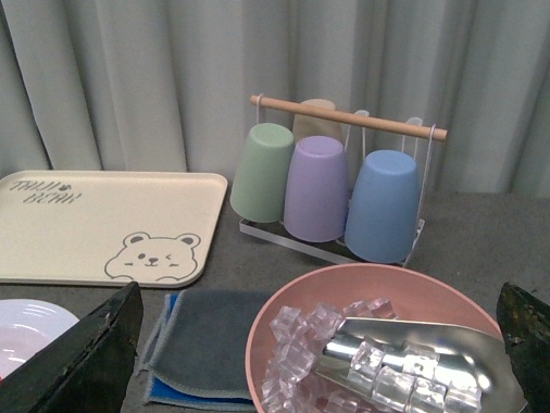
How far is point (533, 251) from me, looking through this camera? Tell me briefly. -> Somewhere near 57.2cm.
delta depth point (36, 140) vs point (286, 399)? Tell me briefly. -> By about 39.6cm.
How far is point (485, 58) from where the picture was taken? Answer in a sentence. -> It's 62.9cm away.
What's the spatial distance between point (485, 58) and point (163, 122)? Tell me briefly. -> Roughly 49.6cm in a straight line.
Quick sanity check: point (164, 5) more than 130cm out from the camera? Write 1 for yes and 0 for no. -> 0
